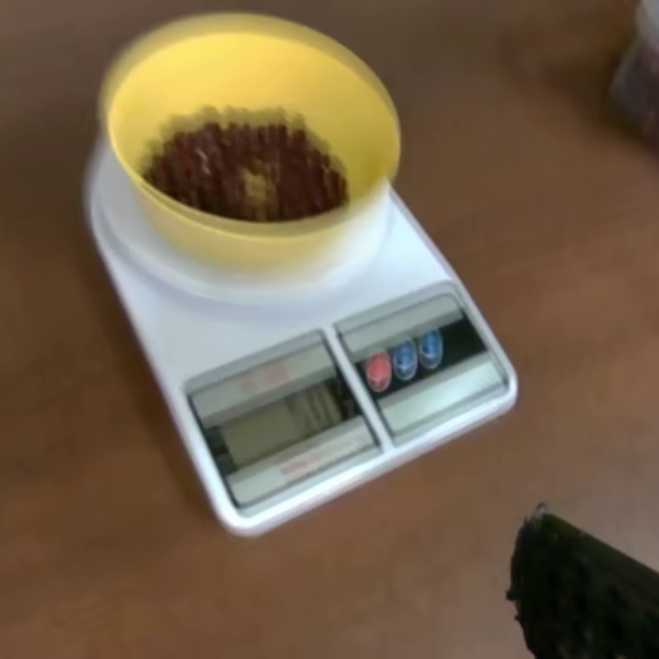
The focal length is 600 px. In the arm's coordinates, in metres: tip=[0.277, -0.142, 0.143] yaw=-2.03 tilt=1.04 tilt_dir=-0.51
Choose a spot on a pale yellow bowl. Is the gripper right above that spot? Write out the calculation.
Pale yellow bowl: pixel (220, 61)
Spot straight below the gripper: (205, 639)
Gap right in the picture ≈ -0.008 m, after correcting for the viewing angle (in raw pixels, the point is right of the landing spot)
Gap up in the picture ≈ 0.233 m
Picture right, in the arm's axes = (cos(yaw), sin(yaw)) = (cos(-2.03), sin(-2.03)) = (-0.443, -0.896)
Picture up, in the arm's axes = (-sin(yaw), cos(yaw)) = (0.896, -0.443)
Move = gap right × picture right + gap up × picture up = -0.008 × (-0.443, -0.896) + 0.233 × (0.896, -0.443) = (0.212, -0.096) m
Target = tip + move = (0.277, -0.142) + (0.212, -0.096) = (0.489, -0.238) m
Length of the move = √(0.212² + (-0.096)²) = 0.233 m
Lined up (within 0.02 m)? 0.233 ≥ 0.02, so no
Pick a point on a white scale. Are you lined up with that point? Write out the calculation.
White scale: pixel (330, 365)
Spot straight below the gripper: (205, 639)
Gap right in the picture ≈ 0.048 m
Gap up in the picture ≈ 0.108 m
Picture right, in the arm's axes = (cos(yaw), sin(yaw)) = (cos(-2.03), sin(-2.03)) = (-0.443, -0.896)
Picture up, in the arm's axes = (-sin(yaw), cos(yaw)) = (0.896, -0.443)
Move = gap right × picture right + gap up × picture up = 0.048 × (-0.443, -0.896) + 0.108 × (0.896, -0.443) = (0.076, -0.091) m
Target = tip + move = (0.277, -0.142) + (0.076, -0.091) = (0.353, -0.233) m
Length of the move = √(0.076² + (-0.091)²) = 0.119 m
Lined up (within 0.02 m)? 0.119 ≥ 0.02, so no
